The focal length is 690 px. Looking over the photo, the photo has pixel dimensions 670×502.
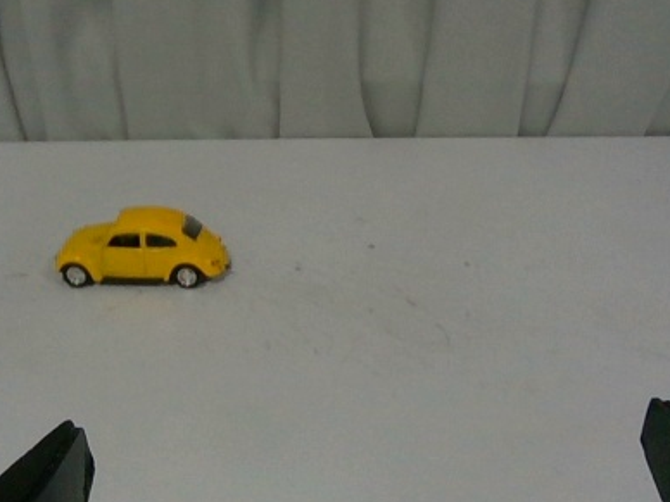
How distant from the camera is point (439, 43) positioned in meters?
0.645

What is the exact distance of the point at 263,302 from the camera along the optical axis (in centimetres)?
50.0

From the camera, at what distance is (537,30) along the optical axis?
660mm

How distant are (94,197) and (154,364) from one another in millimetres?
263

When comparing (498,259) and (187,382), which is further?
(498,259)

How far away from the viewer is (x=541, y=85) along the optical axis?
0.684 meters

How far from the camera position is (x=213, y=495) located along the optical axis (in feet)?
1.185

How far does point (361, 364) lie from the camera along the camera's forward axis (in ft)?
1.479

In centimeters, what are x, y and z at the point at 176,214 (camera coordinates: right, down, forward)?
(-10.7, -2.5, 45.9)

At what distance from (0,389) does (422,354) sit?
0.896ft

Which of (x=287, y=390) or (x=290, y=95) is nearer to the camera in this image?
(x=287, y=390)

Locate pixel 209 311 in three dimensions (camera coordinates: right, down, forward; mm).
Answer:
(-91, 44, 493)

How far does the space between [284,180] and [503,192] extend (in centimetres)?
20.9

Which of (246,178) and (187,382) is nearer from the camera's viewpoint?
(187,382)

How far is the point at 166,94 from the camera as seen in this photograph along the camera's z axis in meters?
0.655

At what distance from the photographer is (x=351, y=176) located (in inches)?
26.51

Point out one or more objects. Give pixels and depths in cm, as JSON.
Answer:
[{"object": "yellow beetle toy", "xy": [144, 252], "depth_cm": 44.5}, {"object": "white table", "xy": [453, 370], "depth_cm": 45.1}]

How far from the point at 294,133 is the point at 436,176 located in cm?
14.4
